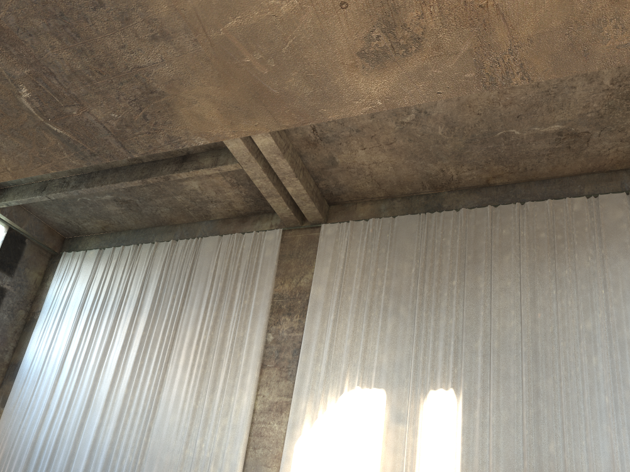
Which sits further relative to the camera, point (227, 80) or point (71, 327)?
point (71, 327)

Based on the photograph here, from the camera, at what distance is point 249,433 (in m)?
11.7

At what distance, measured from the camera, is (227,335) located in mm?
13235

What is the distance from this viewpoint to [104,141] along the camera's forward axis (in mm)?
4558

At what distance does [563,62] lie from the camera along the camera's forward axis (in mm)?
3351

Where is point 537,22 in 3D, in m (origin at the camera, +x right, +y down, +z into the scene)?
(1.20, -1.14, 3.17)

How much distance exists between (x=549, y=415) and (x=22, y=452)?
12.6 meters

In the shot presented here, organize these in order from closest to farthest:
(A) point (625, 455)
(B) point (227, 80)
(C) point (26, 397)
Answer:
1. (B) point (227, 80)
2. (A) point (625, 455)
3. (C) point (26, 397)

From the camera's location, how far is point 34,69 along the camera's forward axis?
401 cm

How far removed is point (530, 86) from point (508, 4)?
8028 millimetres

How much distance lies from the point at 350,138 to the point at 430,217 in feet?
8.43

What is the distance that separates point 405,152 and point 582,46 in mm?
9165

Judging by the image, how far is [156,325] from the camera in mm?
14205

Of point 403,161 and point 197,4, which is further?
point 403,161

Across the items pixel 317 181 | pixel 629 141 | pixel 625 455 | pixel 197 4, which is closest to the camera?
pixel 197 4

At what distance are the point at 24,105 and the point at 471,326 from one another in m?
8.99

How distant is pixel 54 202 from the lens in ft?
53.2

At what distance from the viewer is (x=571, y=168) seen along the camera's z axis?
39.5 ft

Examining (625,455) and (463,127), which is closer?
(625,455)

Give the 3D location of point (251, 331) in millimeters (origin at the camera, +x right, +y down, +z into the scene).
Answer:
(-1519, 2267, 12974)

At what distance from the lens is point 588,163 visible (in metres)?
11.8

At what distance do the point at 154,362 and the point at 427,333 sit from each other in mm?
6839

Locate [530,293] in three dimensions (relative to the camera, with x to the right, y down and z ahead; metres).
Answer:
(4.31, 1.15, 10.95)
